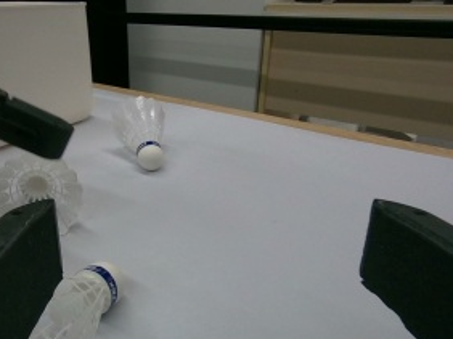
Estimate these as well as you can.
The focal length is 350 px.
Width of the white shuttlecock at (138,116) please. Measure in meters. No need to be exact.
Approximately 0.05 metres.
